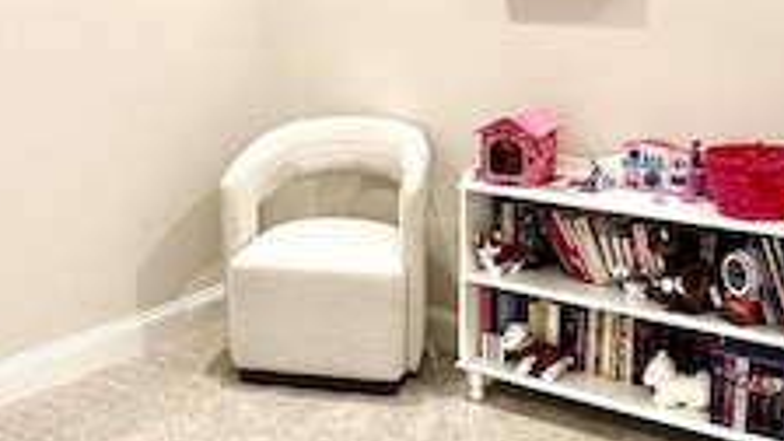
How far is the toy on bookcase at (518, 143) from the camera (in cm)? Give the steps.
Opposite edges: (477, 146), (558, 146)
Physical size ≈ 22.7 cm
Apparent size = 558 - 477 = 81 px
Focal length ≈ 1140 px
Distance from the camera = focal length · physical size / apparent size = 1140 · 22.7 / 81 = 319.5 cm
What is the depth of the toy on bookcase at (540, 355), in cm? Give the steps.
Opposite edges: (502, 332), (562, 378)
Physical size ≈ 21.3 cm
Apparent size = √((562 - 502)² + (378 - 332)²) = 76 px
Distance from the camera = focal length · physical size / apparent size = 1140 · 21.3 / 76 = 319.5 cm
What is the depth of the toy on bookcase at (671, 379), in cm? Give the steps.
Opposite edges: (642, 382), (711, 382)
Physical size ≈ 18.1 cm
Apparent size = 711 - 642 = 69 px
Distance from the camera = focal length · physical size / apparent size = 1140 · 18.1 / 69 = 299.0 cm
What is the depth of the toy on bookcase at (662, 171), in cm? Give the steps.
Opposite edges: (620, 171), (704, 171)
Physical size ≈ 22.2 cm
Apparent size = 704 - 620 = 84 px
Distance from the camera = focal length · physical size / apparent size = 1140 · 22.2 / 84 = 301.3 cm
